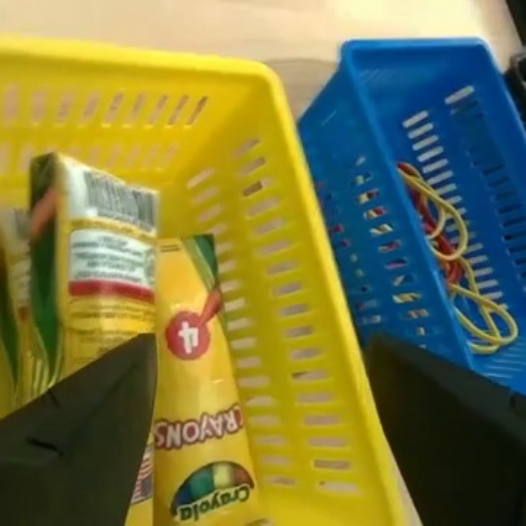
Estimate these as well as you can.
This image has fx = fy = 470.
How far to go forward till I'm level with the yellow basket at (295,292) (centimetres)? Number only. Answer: 4.2
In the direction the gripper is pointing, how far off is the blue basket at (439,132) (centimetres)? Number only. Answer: 16.5
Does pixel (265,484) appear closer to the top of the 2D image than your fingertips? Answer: no
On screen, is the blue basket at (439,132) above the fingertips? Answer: yes
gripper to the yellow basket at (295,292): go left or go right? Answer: right
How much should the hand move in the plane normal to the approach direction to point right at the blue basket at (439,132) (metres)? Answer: 0.105 right / 0.038 up
